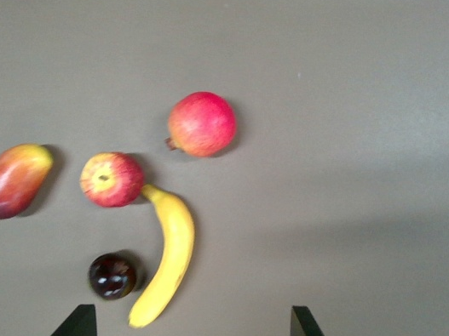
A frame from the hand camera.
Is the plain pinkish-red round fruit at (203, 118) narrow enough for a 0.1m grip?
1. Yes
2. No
1
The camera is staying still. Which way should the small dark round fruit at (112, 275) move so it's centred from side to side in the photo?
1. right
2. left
1
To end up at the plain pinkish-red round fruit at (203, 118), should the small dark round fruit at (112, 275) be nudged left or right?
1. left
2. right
2
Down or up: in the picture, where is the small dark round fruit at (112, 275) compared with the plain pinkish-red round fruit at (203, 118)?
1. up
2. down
2
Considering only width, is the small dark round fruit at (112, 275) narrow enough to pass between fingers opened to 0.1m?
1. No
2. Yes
2
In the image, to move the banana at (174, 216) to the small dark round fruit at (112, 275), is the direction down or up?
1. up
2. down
2
